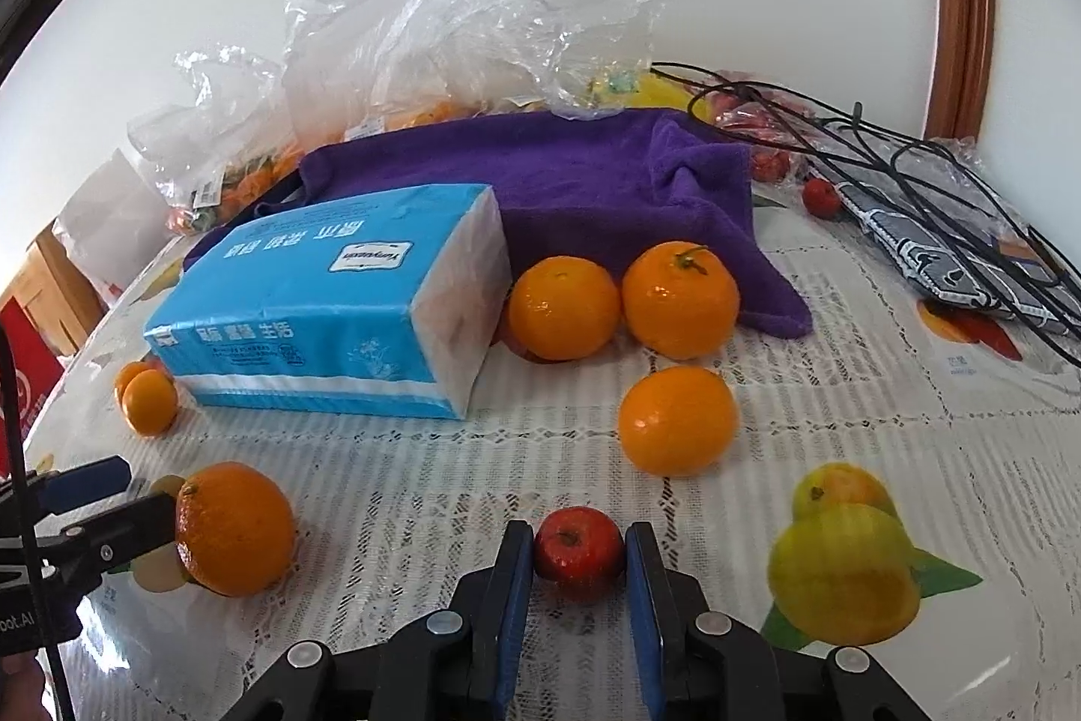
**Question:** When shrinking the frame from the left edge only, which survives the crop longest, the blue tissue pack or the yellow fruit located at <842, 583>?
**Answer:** the yellow fruit

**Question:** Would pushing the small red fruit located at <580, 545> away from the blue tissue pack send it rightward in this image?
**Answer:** yes

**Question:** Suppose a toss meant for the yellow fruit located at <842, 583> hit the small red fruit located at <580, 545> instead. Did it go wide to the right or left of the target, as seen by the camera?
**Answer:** left

